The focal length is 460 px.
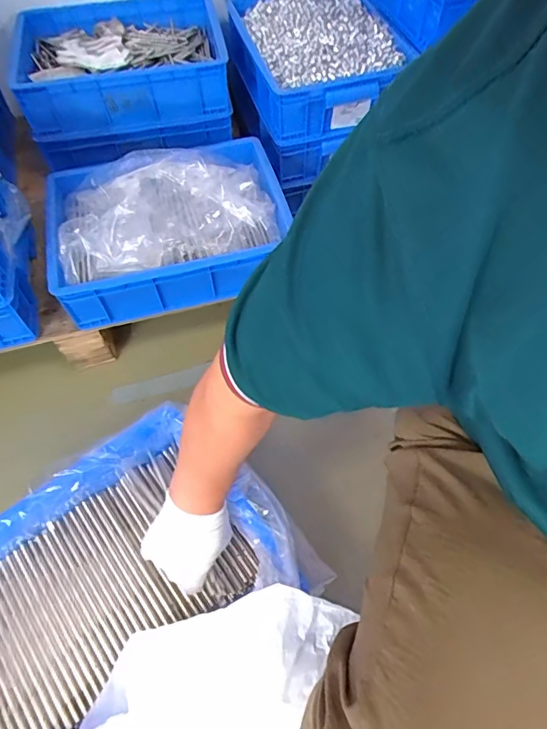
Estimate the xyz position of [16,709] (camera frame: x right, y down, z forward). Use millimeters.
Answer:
(-286, 384, 515)

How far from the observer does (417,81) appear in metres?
0.183

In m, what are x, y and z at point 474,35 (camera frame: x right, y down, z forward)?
(0.073, -0.119, 0.167)

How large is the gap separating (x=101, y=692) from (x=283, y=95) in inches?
38.20

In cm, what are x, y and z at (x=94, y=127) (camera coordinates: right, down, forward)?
(-33.7, -44.7, 87.4)

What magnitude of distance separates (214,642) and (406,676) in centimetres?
27.0

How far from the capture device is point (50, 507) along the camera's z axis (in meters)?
0.594

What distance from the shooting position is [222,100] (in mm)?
924

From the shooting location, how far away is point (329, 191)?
226 millimetres

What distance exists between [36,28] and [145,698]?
103.0 cm

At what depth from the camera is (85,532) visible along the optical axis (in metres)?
0.621

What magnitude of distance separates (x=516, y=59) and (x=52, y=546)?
0.680m

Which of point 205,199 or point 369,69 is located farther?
point 369,69

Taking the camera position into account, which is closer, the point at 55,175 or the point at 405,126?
the point at 405,126

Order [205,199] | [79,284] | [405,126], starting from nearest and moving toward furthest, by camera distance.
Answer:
[405,126] < [79,284] < [205,199]

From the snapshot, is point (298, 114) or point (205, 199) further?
point (298, 114)

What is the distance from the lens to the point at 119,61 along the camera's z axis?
0.916 metres

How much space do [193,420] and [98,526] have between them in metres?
0.325

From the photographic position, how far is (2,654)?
1.784 feet

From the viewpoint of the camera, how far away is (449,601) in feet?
0.939

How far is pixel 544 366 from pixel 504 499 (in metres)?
0.190

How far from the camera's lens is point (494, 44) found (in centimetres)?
16.0

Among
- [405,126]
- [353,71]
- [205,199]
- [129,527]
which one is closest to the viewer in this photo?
[405,126]
